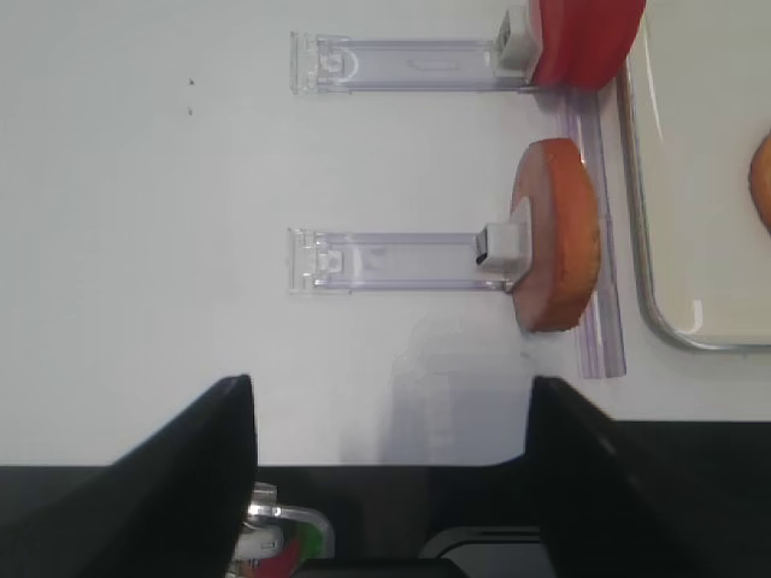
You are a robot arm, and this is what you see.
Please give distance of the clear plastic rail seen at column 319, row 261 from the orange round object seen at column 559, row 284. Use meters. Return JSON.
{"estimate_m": 0.145}
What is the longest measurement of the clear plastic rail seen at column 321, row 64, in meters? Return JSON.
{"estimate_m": 0.131}
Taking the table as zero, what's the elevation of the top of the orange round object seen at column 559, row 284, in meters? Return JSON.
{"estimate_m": 0.100}
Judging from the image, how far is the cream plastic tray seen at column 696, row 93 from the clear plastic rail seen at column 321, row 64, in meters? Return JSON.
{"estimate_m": 0.234}
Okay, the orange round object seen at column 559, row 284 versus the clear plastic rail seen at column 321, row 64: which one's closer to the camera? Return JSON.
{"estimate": "orange round object"}
